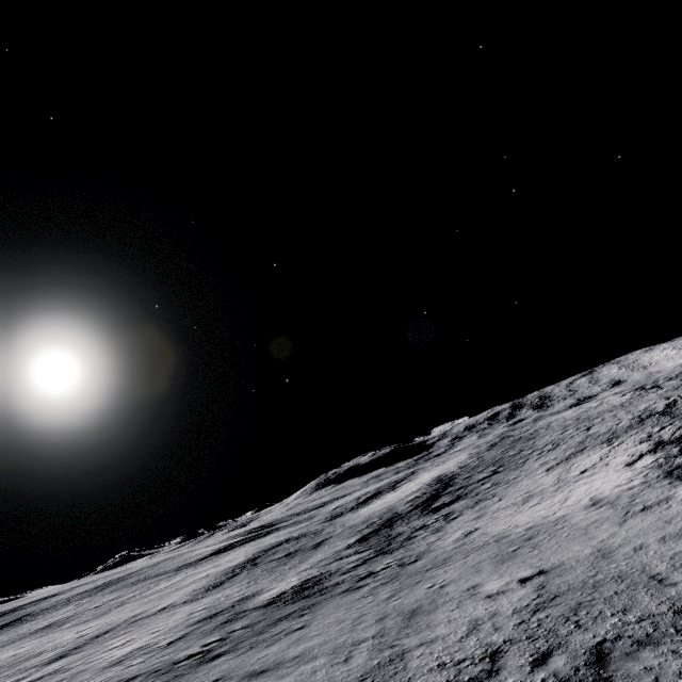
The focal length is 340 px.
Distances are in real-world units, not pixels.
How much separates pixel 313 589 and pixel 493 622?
11.1 metres

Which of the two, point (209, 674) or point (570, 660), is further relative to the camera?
point (209, 674)

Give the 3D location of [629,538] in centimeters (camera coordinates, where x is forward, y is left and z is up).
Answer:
(1098, -928, -636)

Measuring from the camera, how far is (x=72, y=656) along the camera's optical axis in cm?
1927

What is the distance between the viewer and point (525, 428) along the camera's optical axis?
52.8 metres

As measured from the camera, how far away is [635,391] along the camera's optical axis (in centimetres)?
4403

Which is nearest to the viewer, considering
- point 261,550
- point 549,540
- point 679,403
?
point 549,540

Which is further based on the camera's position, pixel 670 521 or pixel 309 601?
pixel 309 601

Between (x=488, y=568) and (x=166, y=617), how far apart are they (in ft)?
67.1

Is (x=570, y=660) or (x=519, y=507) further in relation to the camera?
(x=519, y=507)

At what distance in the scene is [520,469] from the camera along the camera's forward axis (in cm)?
2842

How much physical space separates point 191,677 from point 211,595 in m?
14.1

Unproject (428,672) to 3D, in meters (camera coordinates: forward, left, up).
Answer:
(7.82, -2.02, -7.62)

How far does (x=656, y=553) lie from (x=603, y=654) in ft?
15.7

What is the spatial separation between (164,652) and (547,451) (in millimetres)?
30763

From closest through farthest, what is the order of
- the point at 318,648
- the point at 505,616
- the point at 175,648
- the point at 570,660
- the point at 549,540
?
the point at 570,660, the point at 505,616, the point at 318,648, the point at 549,540, the point at 175,648

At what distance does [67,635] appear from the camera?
26.9m

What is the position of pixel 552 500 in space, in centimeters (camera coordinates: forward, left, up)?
(1842, -1143, -861)

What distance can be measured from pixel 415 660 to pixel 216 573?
28.8 metres

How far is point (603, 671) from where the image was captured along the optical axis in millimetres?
6203

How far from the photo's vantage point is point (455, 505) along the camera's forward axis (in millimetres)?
25547

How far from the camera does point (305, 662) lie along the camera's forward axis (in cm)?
1003

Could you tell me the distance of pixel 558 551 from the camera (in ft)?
39.1
